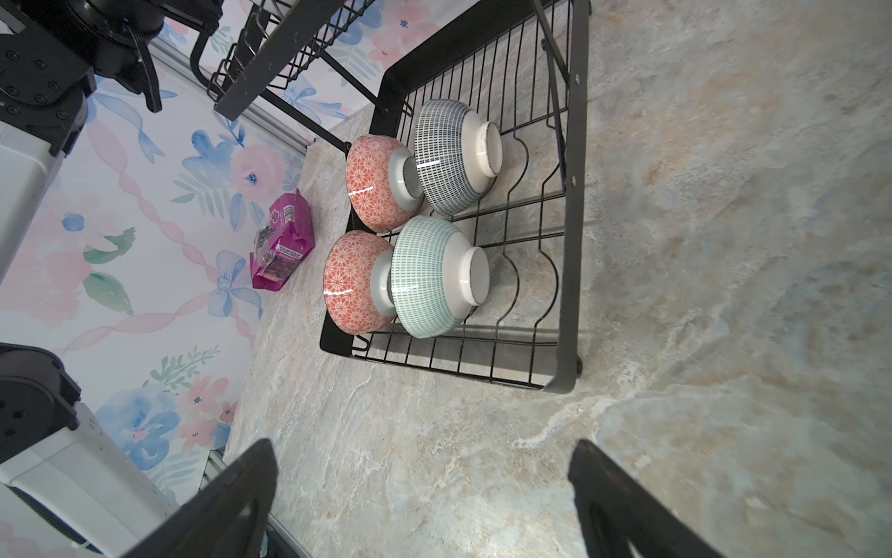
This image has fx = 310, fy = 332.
farther from camera (the bowl at <438, 268> vs the black dish rack): The black dish rack.
the bowl at <438, 268> measured width: 92 millimeters.
the purple snack packet z-depth: 600 millimeters.
